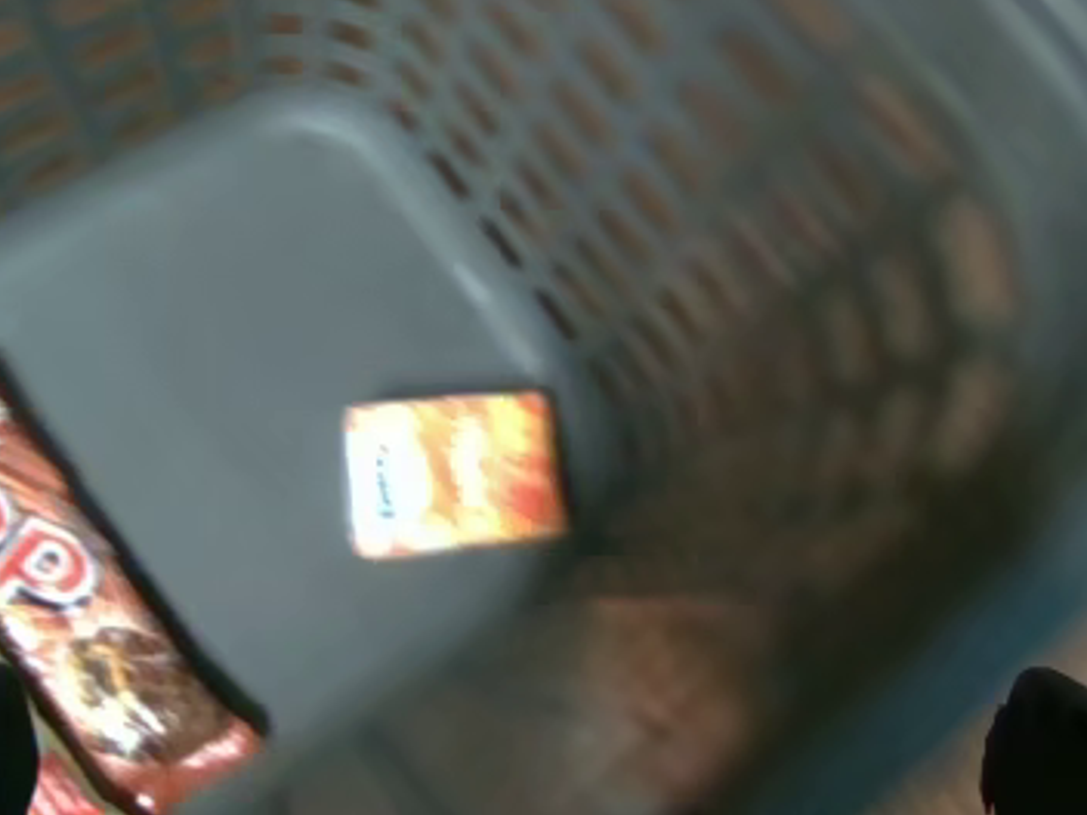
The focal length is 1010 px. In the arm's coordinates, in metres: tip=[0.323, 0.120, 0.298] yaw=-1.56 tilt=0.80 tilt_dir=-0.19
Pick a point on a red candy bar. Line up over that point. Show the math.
Red candy bar: pixel (152, 730)
Going straight down, the gripper lands at: (344, 707)
Gap right in the picture ~ -0.063 m
Gap up in the picture ~ -0.007 m
Picture right, in the arm's axes = (cos(yaw), sin(yaw)) = (cos(-1.56), sin(-1.56)) = (0.011, -1.000)
Picture up, in the arm's axes = (-sin(yaw), cos(yaw)) = (1.000, 0.011)
Move = gap right * picture right + gap up * picture up = -0.063 * (0.011, -1.000) + (-0.007) * (1.000, 0.011) = (-0.008, 0.063) m
Target = tip + move = (0.323, 0.120) + (-0.008, 0.063) = (0.315, 0.183) m
Length of the move = sqrt((-0.008)**2 + 0.063**2) = 0.064 m
Lined up before the move (within 0.02 m)? 0.064 >= 0.02, so no
